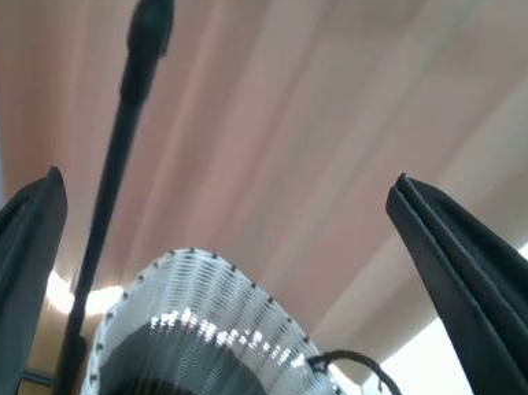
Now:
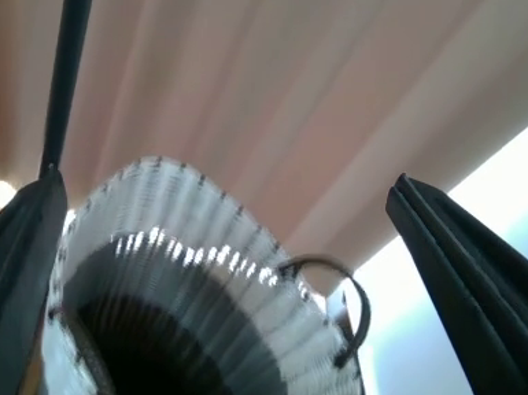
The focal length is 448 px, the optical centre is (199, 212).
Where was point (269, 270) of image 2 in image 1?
[300, 361]
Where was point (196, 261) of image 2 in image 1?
[227, 347]
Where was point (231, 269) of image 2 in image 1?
[262, 357]
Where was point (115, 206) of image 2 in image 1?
[149, 293]
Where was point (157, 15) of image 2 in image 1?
[192, 115]
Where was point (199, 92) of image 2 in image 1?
[230, 182]
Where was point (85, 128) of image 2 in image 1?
[122, 212]
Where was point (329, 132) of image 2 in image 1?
[357, 219]
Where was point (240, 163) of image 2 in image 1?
[269, 247]
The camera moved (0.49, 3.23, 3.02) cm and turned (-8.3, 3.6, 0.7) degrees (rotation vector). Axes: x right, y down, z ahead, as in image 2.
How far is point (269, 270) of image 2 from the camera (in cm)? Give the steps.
In image 1: (300, 361)
Lens distortion: small
Without the rotation = (300, 361) rotated by (8.3, -3.6, -0.7) degrees = (269, 289)
Parallax in y = 289 - 270 = 19 px
Pixels from centre = 289 - 212 = 77 px
Depth = (focal length * move down - pixels from centre * move ahead) / parallax = (448 * 3.23 - 77 * 3.02) / 19 = (1447.04 - 232.54) / 19 = 1214.5 / 19 = 63.9 cm
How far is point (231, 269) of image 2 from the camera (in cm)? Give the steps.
In image 1: (262, 357)
Lens distortion: small
Without the rotation = (262, 357) rotated by (8.3, -3.6, -0.7) degrees = (233, 287)
Parallax in y = 287 - 269 = 18 px
Pixels from centre = 287 - 212 = 75 px
Depth = (focal length * move down - pixels from centre * move ahead) / parallax = (448 * 3.23 - 75 * 3.02) / 18 = (1447.04 - 226.5) / 18 = 1220.54 / 18 = 67.8 cm
